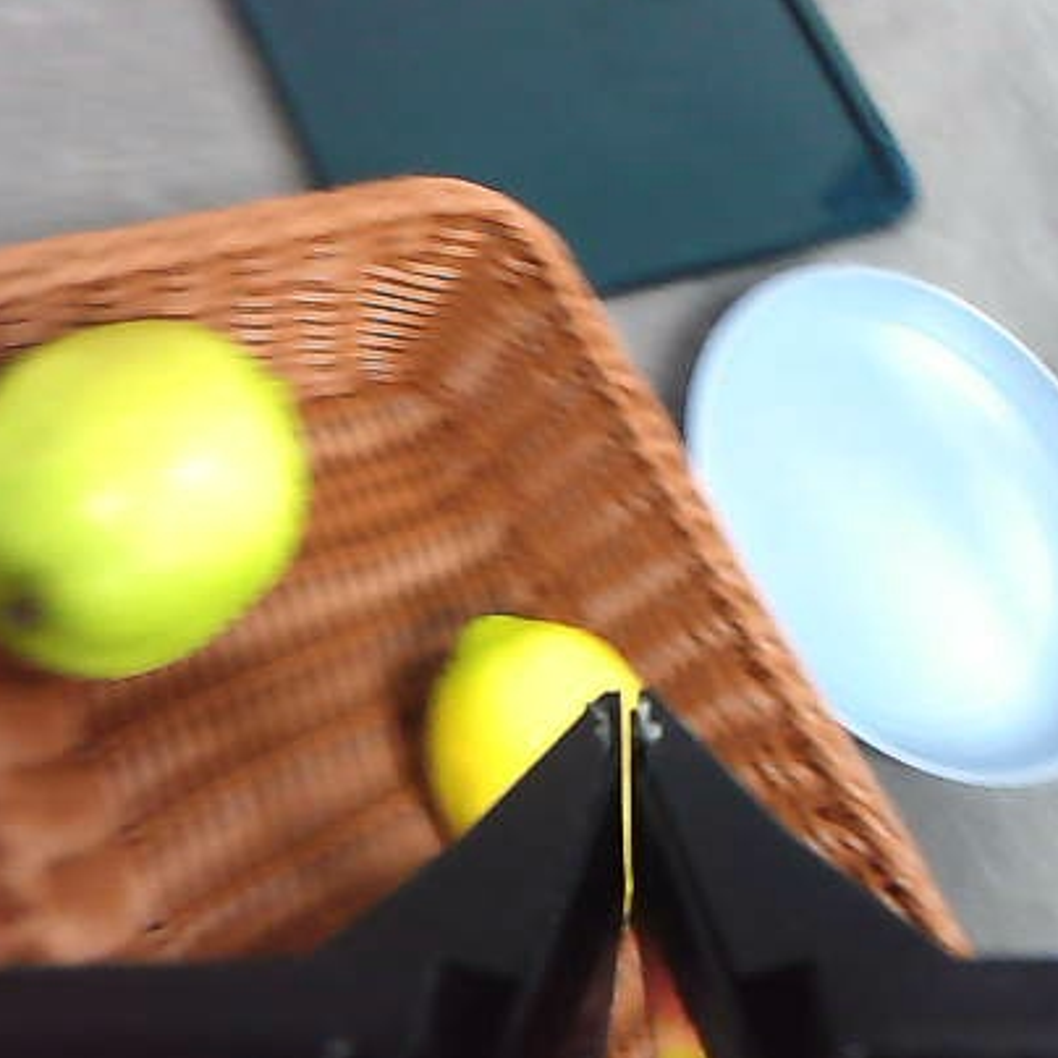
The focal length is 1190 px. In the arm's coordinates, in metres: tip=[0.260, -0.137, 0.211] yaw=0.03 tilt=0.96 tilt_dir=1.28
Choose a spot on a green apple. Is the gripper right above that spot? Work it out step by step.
Green apple: at (121, 491)
Where the gripper would land: (292, 986)
Error right in the picture ~ -0.061 m
Error up in the picture ~ 0.081 m
Picture right, in the arm's axes = (cos(yaw), sin(yaw)) = (cos(0.03), sin(0.03)) = (1.000, 0.030)
Picture up, in the arm's axes = (-sin(yaw), cos(yaw)) = (-0.030, 1.000)
Move = error right * picture right + error up * picture up = -0.061 * (1.000, 0.030) + 0.081 * (-0.030, 1.000) = (-0.063, 0.079) m
New position = tip + move = (0.260, -0.137) + (-0.063, 0.079) = (0.197, -0.058) m
Distance to move = sqrt((-0.063)**2 + 0.079**2) = 0.101 m
Lined up (within 0.02 m)? 0.101 >= 0.02, so no
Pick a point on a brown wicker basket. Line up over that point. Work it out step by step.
Brown wicker basket: at (208, 805)
Where the gripper would land: (292, 986)
Error right in the picture ~ -0.028 m
Error up in the picture ~ 0.038 m
Picture right, in the arm's axes = (cos(yaw), sin(yaw)) = (cos(0.03), sin(0.03)) = (1.000, 0.030)
Picture up, in the arm's axes = (-sin(yaw), cos(yaw)) = (-0.030, 1.000)
Move = error right * picture right + error up * picture up = -0.028 * (1.000, 0.030) + 0.038 * (-0.030, 1.000) = (-0.029, 0.037) m
New position = tip + move = (0.260, -0.137) + (-0.029, 0.037) = (0.231, -0.100) m
Distance to move = sqrt((-0.029)**2 + 0.037**2) = 0.047 m
Lined up before the move (within 0.02 m)? 0.047 >= 0.02, so no
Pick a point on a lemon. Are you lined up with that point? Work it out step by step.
Lemon: at (517, 684)
Where the gripper would land: (292, 986)
Error right in the picture ~ 0.035 m
Error up in the picture ~ 0.062 m
Picture right, in the arm's axes = (cos(yaw), sin(yaw)) = (cos(0.03), sin(0.03)) = (1.000, 0.030)
Picture up, in the arm's axes = (-sin(yaw), cos(yaw)) = (-0.030, 1.000)
Move = error right * picture right + error up * picture up = 0.035 * (1.000, 0.030) + 0.062 * (-0.030, 1.000) = (0.033, 0.063) m
New position = tip + move = (0.260, -0.137) + (0.033, 0.063) = (0.293, -0.074) m
Distance to move = sqrt(0.033**2 + 0.063**2) = 0.071 m
Lined up (within 0.02 m)? 0.071 >= 0.02, so no
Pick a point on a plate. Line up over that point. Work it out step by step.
Plate: at (930, 517)
Where the gripper would land: (292, 986)
Error right in the picture ~ 0.218 m
Error up in the picture ~ 0.178 m
Picture right, in the arm's axes = (cos(yaw), sin(yaw)) = (cos(0.03), sin(0.03)) = (1.000, 0.030)
Picture up, in the arm's axes = (-sin(yaw), cos(yaw)) = (-0.030, 1.000)
Move = error right * picture right + error up * picture up = 0.218 * (1.000, 0.030) + 0.178 * (-0.030, 1.000) = (0.213, 0.185) m
New position = tip + move = (0.260, -0.137) + (0.213, 0.185) = (0.473, 0.048) m
Distance to move = sqrt(0.213**2 + 0.185**2) = 0.282 m
Lined up before the move (within 0.02 m)? 0.282 >= 0.02, so no
